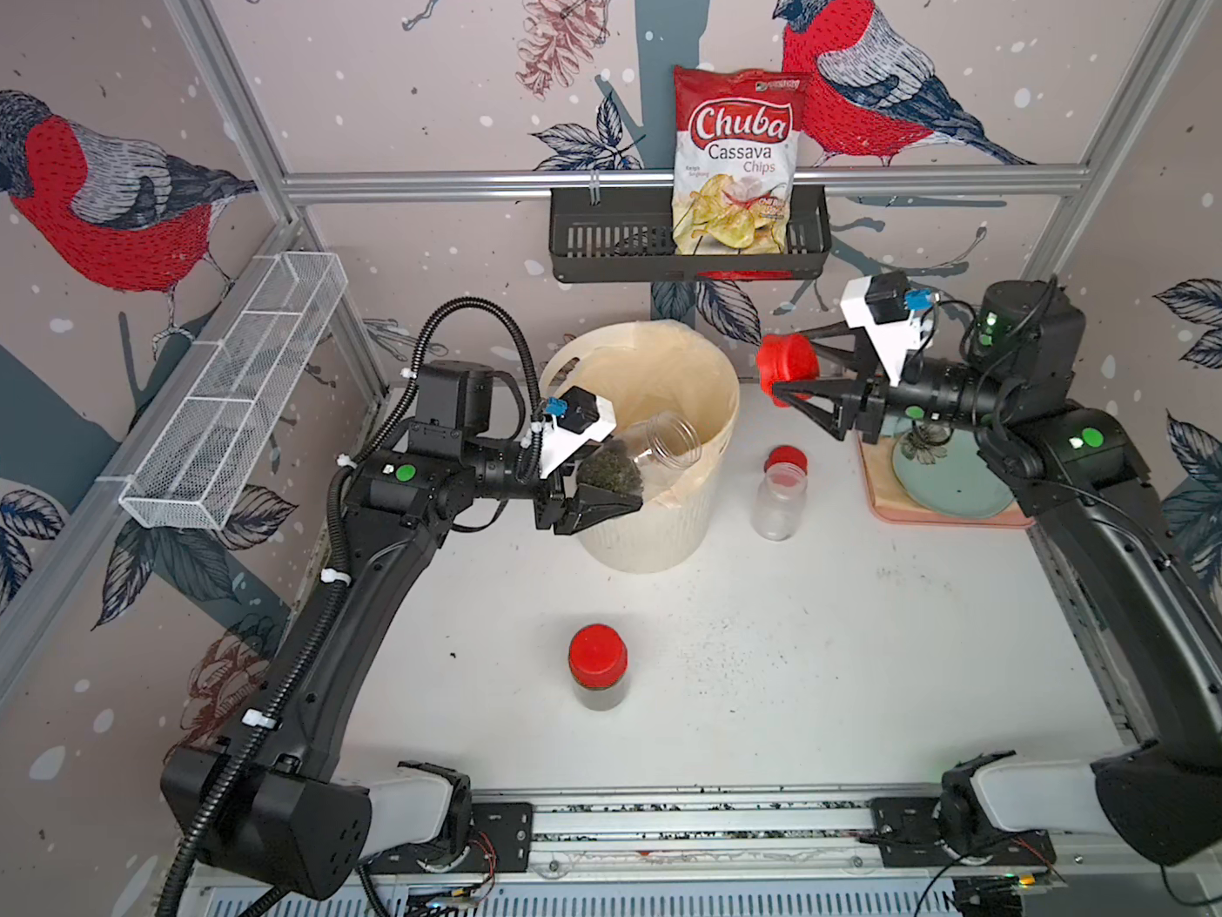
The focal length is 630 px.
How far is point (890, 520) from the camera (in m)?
1.039
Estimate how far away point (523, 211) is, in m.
1.026
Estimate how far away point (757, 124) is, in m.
0.853
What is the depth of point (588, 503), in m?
0.593
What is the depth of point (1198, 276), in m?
0.786
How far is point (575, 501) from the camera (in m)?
0.591
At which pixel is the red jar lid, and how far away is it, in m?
(784, 453), 1.125 m
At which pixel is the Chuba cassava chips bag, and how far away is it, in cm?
(735, 131), 85.8 cm
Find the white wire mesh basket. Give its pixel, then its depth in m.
(234, 382), 0.811 m
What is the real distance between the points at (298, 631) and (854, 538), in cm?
81.6
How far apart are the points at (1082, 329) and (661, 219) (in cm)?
63.5
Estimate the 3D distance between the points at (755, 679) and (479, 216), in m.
0.831
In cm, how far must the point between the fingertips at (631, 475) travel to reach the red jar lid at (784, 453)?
52.9
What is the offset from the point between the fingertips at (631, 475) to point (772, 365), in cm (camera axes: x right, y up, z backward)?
13.4, 10.7, 7.4
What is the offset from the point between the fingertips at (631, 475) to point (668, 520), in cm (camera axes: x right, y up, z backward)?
4.6, -7.3, -19.0
